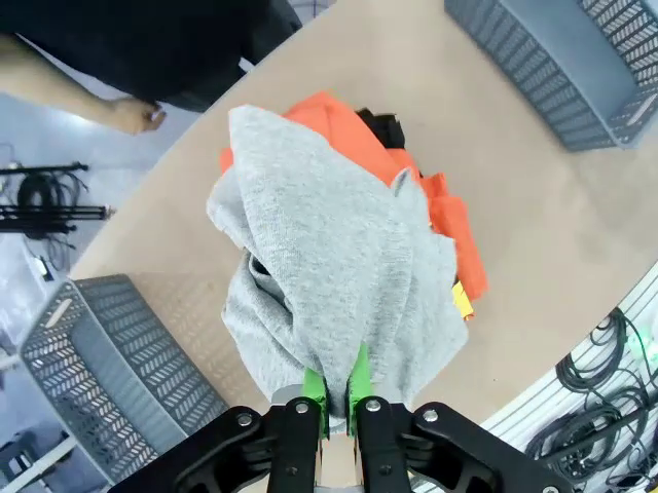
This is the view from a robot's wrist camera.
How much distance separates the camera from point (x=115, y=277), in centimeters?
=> 49.1 centimeters
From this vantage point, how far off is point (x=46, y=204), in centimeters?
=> 151.5 centimeters
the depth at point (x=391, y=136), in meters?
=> 0.386 meters
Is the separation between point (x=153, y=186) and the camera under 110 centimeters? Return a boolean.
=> True
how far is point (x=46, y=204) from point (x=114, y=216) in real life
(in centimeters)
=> 151.1 centimeters
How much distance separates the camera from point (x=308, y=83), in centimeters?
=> 45.7 centimeters
